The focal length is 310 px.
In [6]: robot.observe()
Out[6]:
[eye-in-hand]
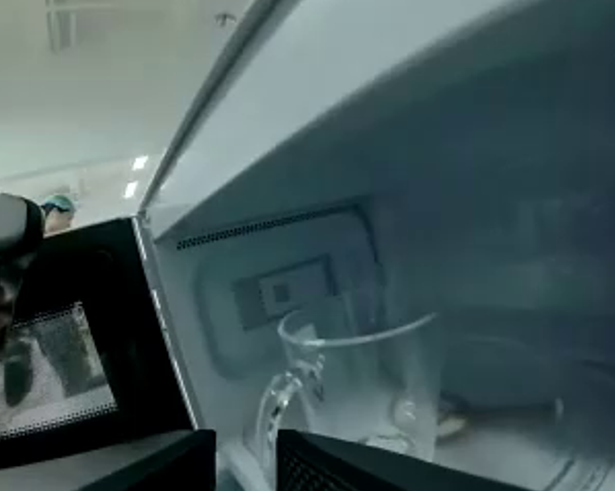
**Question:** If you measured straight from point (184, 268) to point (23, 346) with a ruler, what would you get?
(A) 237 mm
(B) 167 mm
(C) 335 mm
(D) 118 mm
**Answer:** (B)

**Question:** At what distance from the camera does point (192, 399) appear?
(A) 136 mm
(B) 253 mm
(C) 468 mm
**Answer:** (B)

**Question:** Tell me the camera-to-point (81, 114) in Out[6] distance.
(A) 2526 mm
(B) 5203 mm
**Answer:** (A)

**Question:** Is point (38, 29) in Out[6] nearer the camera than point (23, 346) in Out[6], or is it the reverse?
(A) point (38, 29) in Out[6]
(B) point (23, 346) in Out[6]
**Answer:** (B)

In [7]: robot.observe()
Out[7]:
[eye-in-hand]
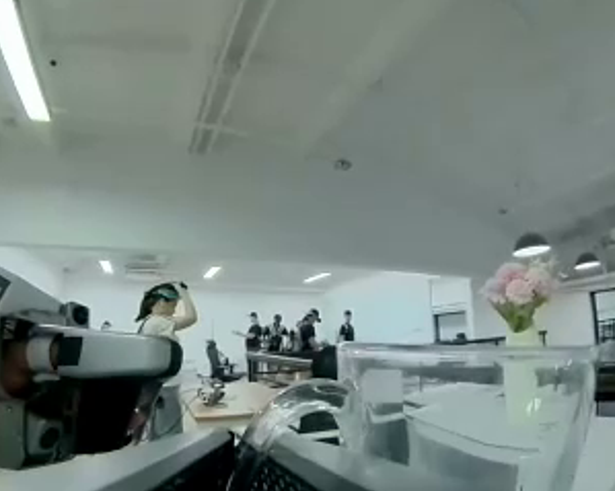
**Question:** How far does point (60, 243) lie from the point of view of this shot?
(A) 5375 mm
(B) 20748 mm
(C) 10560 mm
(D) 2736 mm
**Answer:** (D)

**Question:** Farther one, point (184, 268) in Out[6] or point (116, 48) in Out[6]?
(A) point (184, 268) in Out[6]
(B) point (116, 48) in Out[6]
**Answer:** (B)

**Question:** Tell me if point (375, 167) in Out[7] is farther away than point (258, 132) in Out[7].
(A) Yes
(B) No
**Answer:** (A)

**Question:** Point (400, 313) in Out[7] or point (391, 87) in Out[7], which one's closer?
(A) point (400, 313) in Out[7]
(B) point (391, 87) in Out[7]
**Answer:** (B)

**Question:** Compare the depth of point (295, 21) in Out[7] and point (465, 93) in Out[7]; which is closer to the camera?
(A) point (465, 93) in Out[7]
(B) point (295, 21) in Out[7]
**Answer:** (B)

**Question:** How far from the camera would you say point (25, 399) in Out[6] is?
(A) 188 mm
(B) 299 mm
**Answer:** (A)

